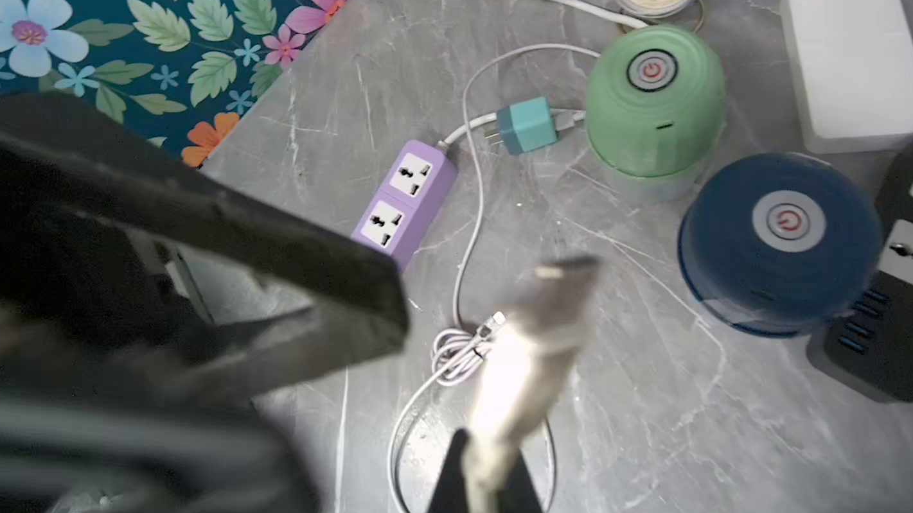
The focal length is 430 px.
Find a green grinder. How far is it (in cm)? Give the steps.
Location: (655, 99)
Edge pixels: (586, 114), (724, 114)
Apparent size = 724 - 586 = 138 px
Actual size: about 7.9 cm
Depth = focal length * actual size / apparent size = 430 * 7.9 / 138 = 24.6 cm
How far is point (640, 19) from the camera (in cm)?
39.6
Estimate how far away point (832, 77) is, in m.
0.310
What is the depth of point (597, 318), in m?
0.332
